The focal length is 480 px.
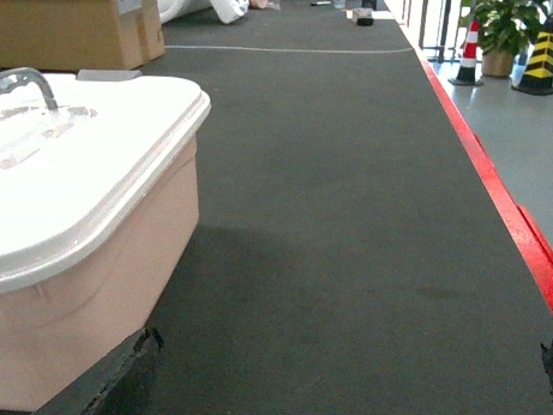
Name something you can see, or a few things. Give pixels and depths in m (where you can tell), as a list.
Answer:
- box (44, 294): 0.270 m
- carton (44, 10)

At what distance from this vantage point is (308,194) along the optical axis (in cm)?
64.5

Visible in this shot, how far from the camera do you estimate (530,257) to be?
496 millimetres

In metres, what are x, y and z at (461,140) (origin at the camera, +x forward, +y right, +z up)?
(0.821, 0.320, 0.115)

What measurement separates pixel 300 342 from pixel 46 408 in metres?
0.335

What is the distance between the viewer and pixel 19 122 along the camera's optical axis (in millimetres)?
402

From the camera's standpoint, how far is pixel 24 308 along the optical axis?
0.267 m

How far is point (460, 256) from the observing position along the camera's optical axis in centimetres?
50.7

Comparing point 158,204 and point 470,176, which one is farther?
point 470,176

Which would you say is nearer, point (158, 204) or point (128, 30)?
point (158, 204)

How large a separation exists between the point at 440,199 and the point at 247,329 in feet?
1.128

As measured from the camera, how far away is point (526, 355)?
374 mm

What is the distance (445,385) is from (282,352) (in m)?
0.130

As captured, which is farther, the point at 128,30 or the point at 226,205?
the point at 128,30

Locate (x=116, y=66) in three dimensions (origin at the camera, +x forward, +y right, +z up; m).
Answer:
(1.247, -0.398, 0.352)

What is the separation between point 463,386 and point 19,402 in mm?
315

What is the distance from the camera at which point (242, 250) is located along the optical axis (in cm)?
52.5

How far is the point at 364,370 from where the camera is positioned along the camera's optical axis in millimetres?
369
